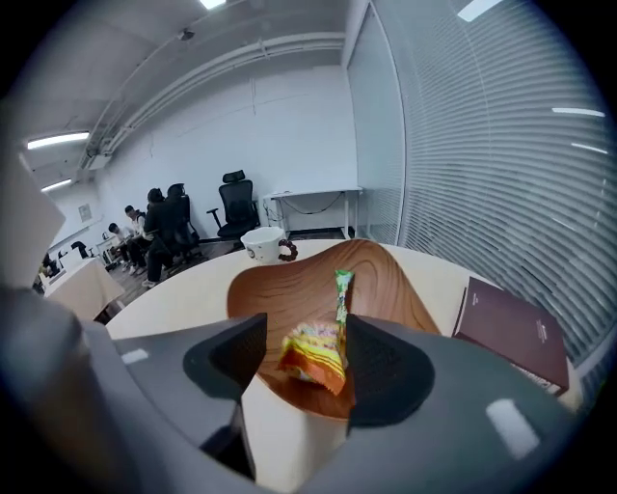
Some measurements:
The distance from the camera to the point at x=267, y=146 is 186.8 cm.
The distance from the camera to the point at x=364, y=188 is 158.3 cm.
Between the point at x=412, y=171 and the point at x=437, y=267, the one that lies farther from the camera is the point at x=412, y=171.
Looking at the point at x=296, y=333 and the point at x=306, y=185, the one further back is the point at x=306, y=185.
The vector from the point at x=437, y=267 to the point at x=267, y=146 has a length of 234.9 cm.
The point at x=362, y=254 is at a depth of 23.7 cm.
